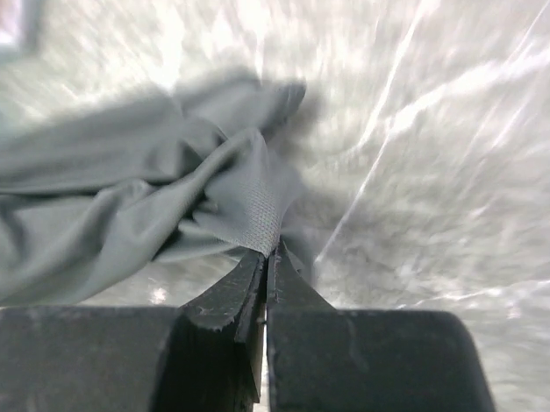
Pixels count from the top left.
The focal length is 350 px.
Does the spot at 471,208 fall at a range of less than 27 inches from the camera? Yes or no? yes
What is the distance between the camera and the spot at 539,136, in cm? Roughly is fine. 28 centimetres, roughly.
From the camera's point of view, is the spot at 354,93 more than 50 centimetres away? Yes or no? no
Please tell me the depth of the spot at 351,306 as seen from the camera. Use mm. The camera is 308 millimetres from the spot at 351,306.
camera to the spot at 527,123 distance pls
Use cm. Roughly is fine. 28 centimetres.
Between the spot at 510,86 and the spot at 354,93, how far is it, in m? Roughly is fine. Best guess: 0.13 metres.
